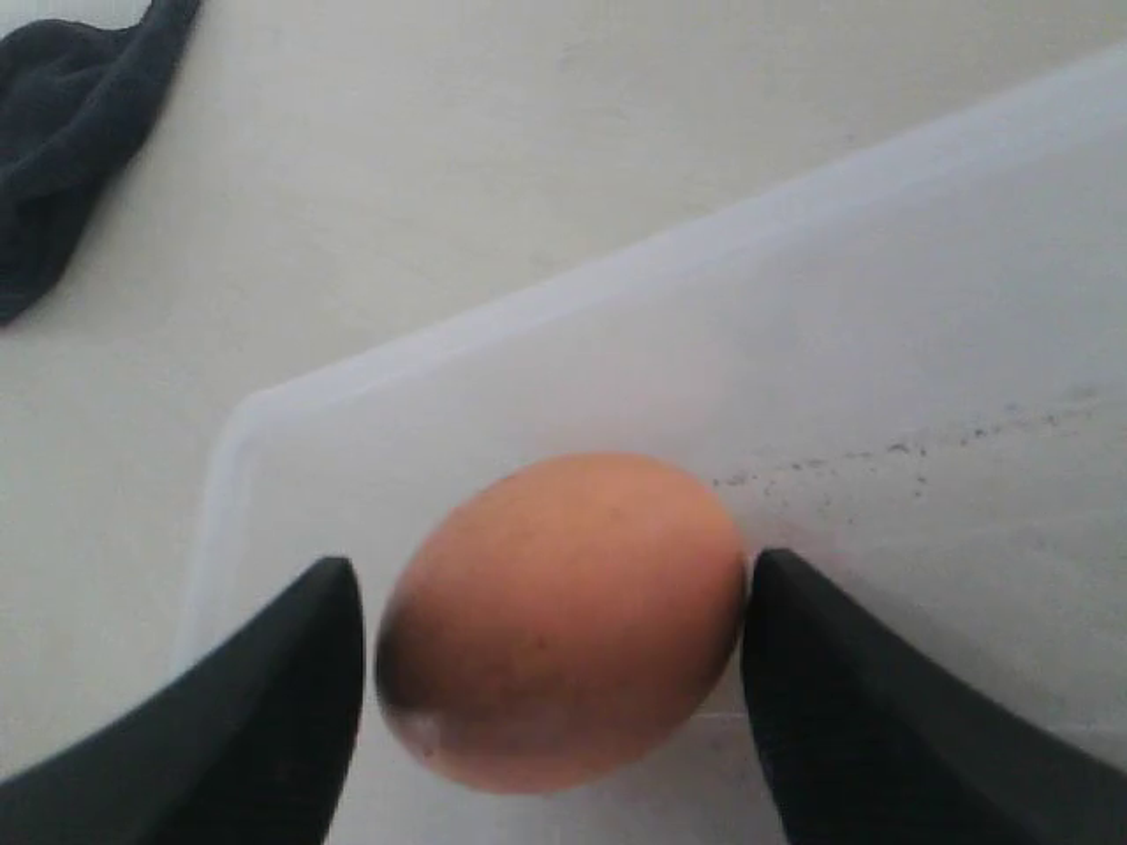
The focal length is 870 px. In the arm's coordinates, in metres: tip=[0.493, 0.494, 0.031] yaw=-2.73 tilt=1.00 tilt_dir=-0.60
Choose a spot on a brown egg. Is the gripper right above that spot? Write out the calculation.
Brown egg: at (560, 620)
Spot straight below the gripper: (556, 615)
Gap right in the image ≈ 0.011 m
Gap up in the image ≈ -0.004 m
Image right, in the arm's axes = (cos(yaw), sin(yaw)) = (cos(-2.73), sin(-2.73)) = (-0.916, -0.400)
Image up, in the arm's axes = (-sin(yaw), cos(yaw)) = (0.400, -0.916)
Move = gap right * image right + gap up * image up = 0.011 * (-0.916, -0.400) + (-0.004) * (0.400, -0.916) = (-0.012, -0.001) m
New position = tip + move = (0.493, 0.494) + (-0.012, -0.001) = (0.481, 0.493) m
Distance to move = sqrt((-0.012)^2 + (-0.001)^2) = 0.012 m
Lined up (within 0.02 m)? 0.012 < 0.02, so yes
